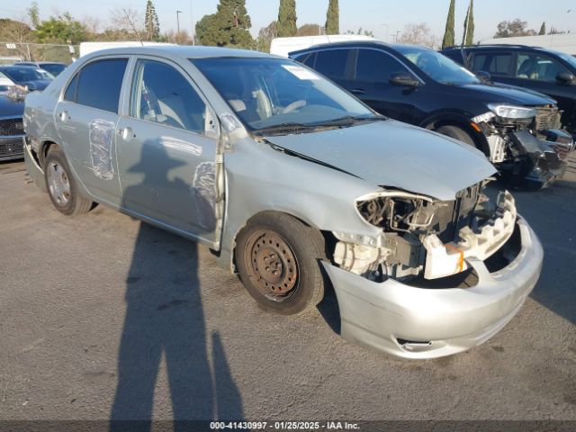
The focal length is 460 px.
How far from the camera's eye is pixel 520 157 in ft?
19.0

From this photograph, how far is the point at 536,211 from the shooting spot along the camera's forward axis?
534 cm

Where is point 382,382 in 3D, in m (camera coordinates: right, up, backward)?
(0.53, -0.94, -2.56)

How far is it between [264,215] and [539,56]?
793 cm

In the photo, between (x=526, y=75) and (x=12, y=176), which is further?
(x=526, y=75)

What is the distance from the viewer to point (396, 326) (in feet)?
7.97

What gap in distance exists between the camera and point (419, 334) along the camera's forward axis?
2.41 meters

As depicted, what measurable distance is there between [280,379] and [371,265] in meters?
0.83

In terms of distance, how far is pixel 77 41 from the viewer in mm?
43031

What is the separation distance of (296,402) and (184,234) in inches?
68.7

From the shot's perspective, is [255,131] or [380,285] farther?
[255,131]

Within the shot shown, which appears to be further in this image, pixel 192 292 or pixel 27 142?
pixel 27 142

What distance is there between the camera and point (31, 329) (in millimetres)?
3045

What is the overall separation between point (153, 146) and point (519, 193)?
483cm

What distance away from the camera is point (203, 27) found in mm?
57969

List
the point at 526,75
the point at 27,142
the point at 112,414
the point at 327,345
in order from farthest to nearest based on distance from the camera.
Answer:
1. the point at 526,75
2. the point at 27,142
3. the point at 327,345
4. the point at 112,414

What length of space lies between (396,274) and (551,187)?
15.8 feet

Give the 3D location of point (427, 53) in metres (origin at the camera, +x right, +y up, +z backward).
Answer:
(2.17, 2.52, -7.09)

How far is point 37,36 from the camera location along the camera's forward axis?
4200cm

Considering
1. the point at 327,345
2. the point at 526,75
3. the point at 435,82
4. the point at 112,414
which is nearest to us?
the point at 112,414

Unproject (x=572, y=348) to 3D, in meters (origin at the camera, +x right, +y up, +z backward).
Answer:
(1.79, -0.84, -2.88)

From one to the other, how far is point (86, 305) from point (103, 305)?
13 cm

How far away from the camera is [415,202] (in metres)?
2.67
